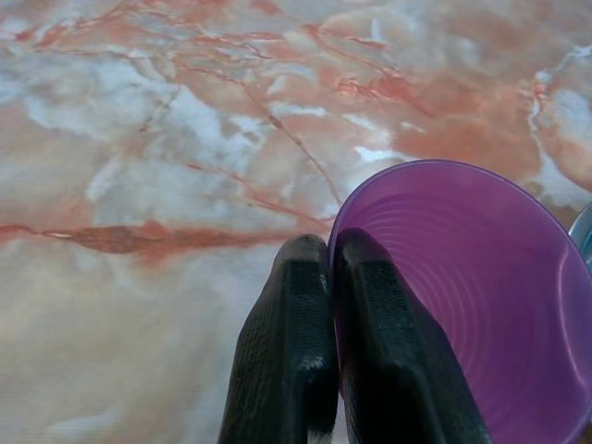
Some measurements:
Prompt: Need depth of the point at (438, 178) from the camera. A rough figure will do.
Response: 12 centimetres

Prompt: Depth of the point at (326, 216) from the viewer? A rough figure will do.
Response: 21 centimetres

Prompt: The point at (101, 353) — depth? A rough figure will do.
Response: 16 centimetres

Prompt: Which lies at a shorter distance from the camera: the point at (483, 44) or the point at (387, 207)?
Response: The point at (387, 207)

